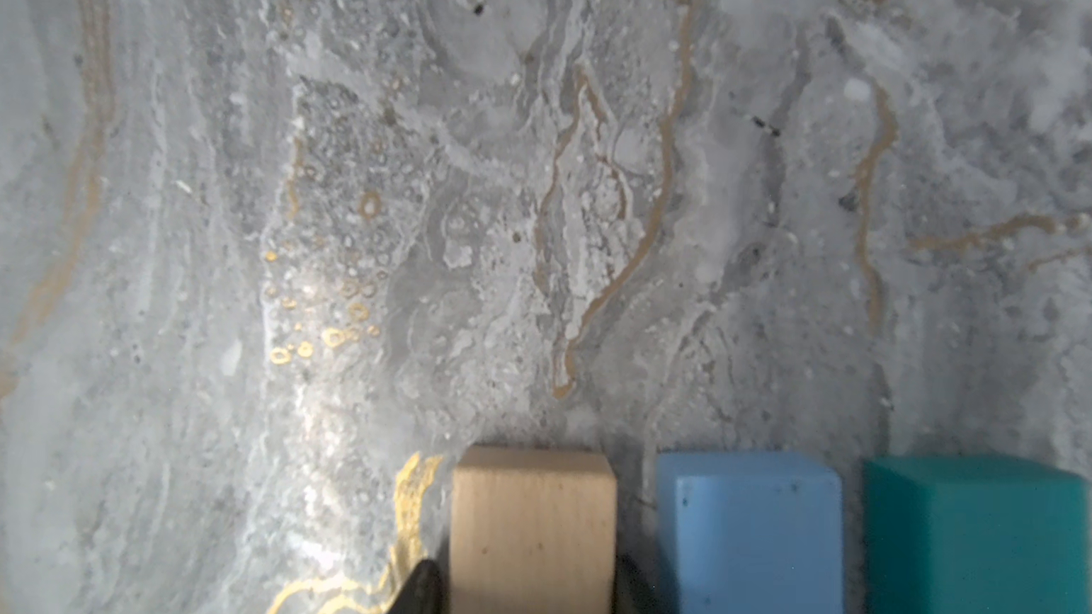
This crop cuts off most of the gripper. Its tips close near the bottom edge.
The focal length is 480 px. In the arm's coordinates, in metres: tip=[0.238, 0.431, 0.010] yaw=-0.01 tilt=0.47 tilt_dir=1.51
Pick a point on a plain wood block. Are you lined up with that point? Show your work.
Plain wood block: at (533, 512)
Where the gripper would land: (529, 587)
Gap right in the image ≈ 0.001 m
Gap up in the image ≈ 0.020 m
Image right, in the arm's axes = (cos(yaw), sin(yaw)) = (cos(-0.01), sin(-0.01)) = (1.000, -0.010)
Image up, in the arm's axes = (-sin(yaw), cos(yaw)) = (0.010, 1.000)
Move = gap right × image right + gap up × image up = 0.001 × (1.000, -0.010) + 0.020 × (0.010, 1.000) = (0.001, 0.020) m
New position = tip + move = (0.238, 0.431) + (0.001, 0.020) = (0.239, 0.451) m
Distance to move = √(0.001² + 0.020²) = 0.02002 m
Lined up (within 0.02 m)? 0.02002 ≥ 0.02, so no
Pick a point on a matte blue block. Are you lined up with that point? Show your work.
Matte blue block: at (749, 564)
Where the gripper would land: (529, 587)
Gap right in the image ≈ 0.038 m
Gap up in the image ≈ 0.010 m
Image right, in the arm's axes = (cos(yaw), sin(yaw)) = (cos(-0.01), sin(-0.01)) = (1.000, -0.010)
Image up, in the arm's axes = (-sin(yaw), cos(yaw)) = (0.010, 1.000)
Move = gap right × image right + gap up × image up = 0.038 × (1.000, -0.010) + 0.010 × (0.010, 1.000) = (0.038, 0.010) m
New position = tip + move = (0.238, 0.431) + (0.038, 0.010) = (0.276, 0.441) m
Distance to move = √(0.038² + 0.010²) = 0.039 m
Lined up (within 0.02 m)? 0.039 ≥ 0.02, so no
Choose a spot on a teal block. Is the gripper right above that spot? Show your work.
Teal block: at (970, 578)
Where the gripper would land: (529, 587)
Gap right in the image ≈ 0.075 m
Gap up in the image ≈ 0.009 m
Image right, in the arm's axes = (cos(yaw), sin(yaw)) = (cos(-0.01), sin(-0.01)) = (1.000, -0.010)
Image up, in the arm's axes = (-sin(yaw), cos(yaw)) = (0.010, 1.000)
Move = gap right × image right + gap up × image up = 0.075 × (1.000, -0.010) + 0.009 × (0.010, 1.000) = (0.075, 0.008) m
New position = tip + move = (0.238, 0.431) + (0.075, 0.008) = (0.313, 0.439) m
Distance to move = √(0.075² + 0.008²) = 0.075 m
Lined up (within 0.02 m)? 0.075 ≥ 0.02, so no
